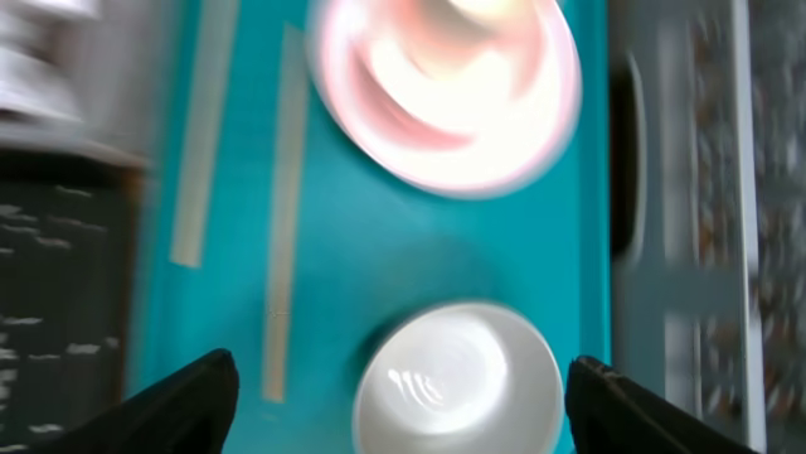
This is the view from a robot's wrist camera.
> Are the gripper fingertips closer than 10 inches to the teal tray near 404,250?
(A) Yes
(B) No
(A) Yes
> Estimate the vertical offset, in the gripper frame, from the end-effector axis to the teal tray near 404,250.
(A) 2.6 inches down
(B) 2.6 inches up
(A) 2.6 inches down
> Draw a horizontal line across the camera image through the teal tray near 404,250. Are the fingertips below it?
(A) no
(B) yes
(B) yes
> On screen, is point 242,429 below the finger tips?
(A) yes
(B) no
(A) yes
